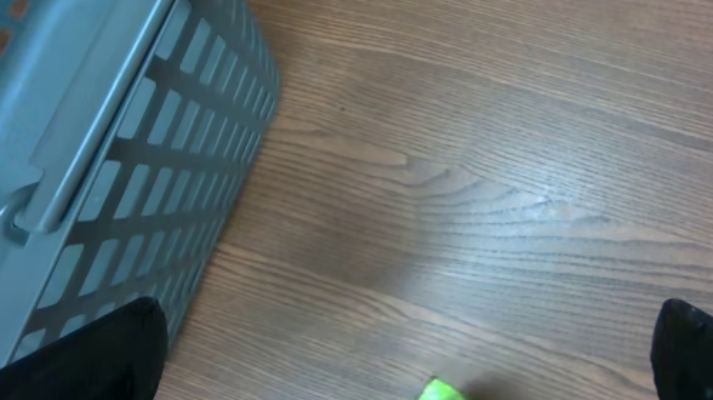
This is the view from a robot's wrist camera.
Relative to where the gripper currently aims, the grey basket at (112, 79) lies 3.7 inches to the left and 1.2 inches up.
Ignoring sideways offset, the grey basket is ahead of the fingertips along the tool axis by 3.0 inches.
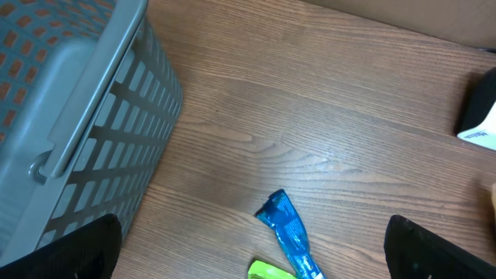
Relative to where the gripper currently aims, the grey basket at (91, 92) lies 3.5 inches to the left and 1.3 inches up.
Ignoring sideways offset, the grey basket is ahead of the fingertips along the tool axis by 2.8 inches.
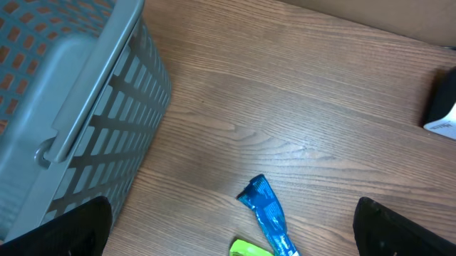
Relative to where the gripper currently aims, the grey basket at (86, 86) lies 3.5 inches to the left and 1.3 inches up.
Ignoring sideways offset, the grey basket is ahead of the fingertips along the tool axis by 2.7 inches.
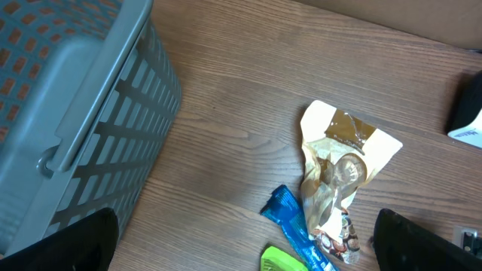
Relative to where the gripper currently aims, the grey basket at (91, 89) lies 3.5 inches to the left and 1.3 inches up.
Ignoring sideways offset, the grey basket is ahead of the fingertips along the tool axis by 2.8 inches.
